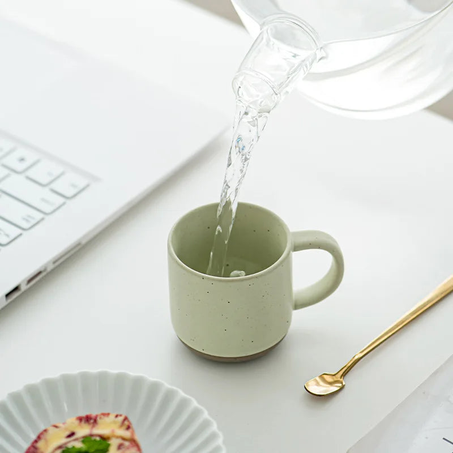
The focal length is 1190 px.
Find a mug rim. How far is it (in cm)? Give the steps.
Location: (230, 278)
Opposite edges: (167, 246), (291, 243)
Span in pixels = √((291 - 167)² + (246 - 243)²) = 124 px
Physical span ≈ 8.4 cm
Distance = focal length · physical span / span in pixels = 1190 · 8.4 / 124 = 80.6 cm
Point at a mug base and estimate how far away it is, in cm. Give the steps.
Location: (233, 358)
Opposite edges: (186, 346), (282, 340)
Span in pixels = √((282 - 186)² + (346 - 340)²) = 96 px
Physical span ≈ 6.7 cm
Distance = focal length · physical span / span in pixels = 1190 · 6.7 / 96 = 83.1 cm
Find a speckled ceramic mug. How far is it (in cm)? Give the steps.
Location: (246, 296)
Opposite edges: (171, 316), (333, 238)
Span in pixels = √((333 - 171)² + (316 - 238)²) = 180 px
Physical span ≈ 12.3 cm
Distance = focal length · physical span / span in pixels = 1190 · 12.3 / 180 = 81.3 cm
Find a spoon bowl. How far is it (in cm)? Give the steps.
Location: (324, 384)
Opposite edges: (305, 388), (343, 380)
Span in pixels = √((343 - 305)² + (388 - 380)²) = 39 px
Physical span ≈ 2.7 cm
Distance = focal length · physical span / span in pixels = 1190 · 2.7 / 39 = 82.4 cm
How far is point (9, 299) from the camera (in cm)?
87.4
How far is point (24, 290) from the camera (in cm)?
89.0
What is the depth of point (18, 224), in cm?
91.5
